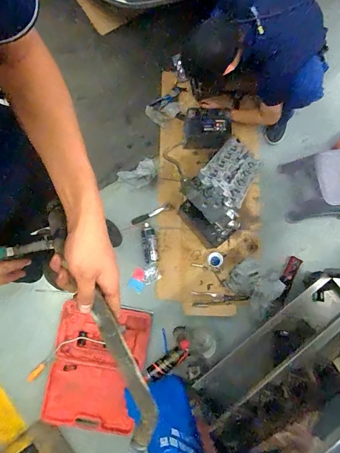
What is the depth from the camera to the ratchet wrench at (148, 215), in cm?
146.9
